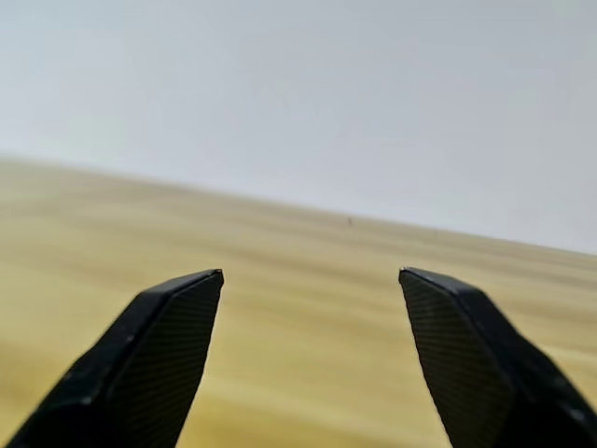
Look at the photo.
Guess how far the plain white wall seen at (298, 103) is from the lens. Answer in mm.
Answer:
487 mm
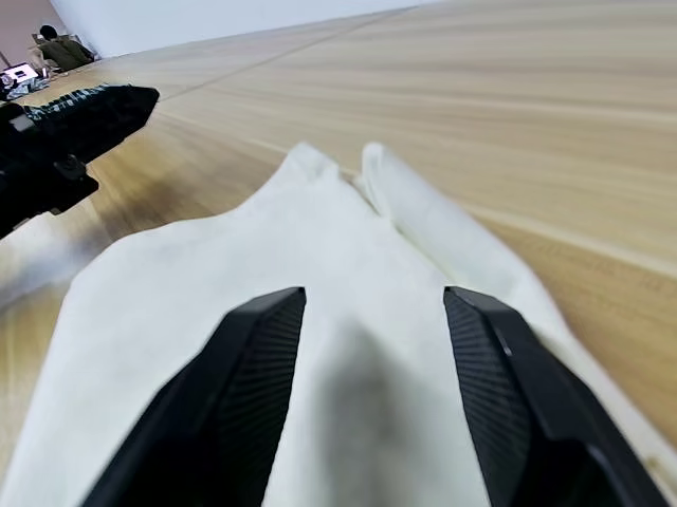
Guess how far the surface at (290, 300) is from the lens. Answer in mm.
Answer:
90 mm
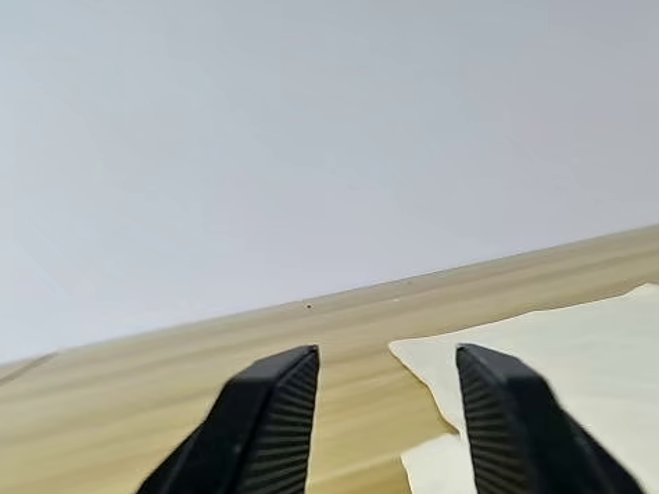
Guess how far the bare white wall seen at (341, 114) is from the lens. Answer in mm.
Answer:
620 mm
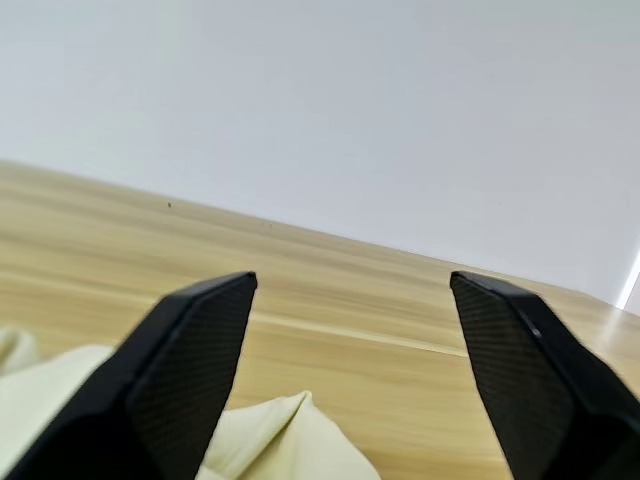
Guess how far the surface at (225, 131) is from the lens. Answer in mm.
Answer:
523 mm
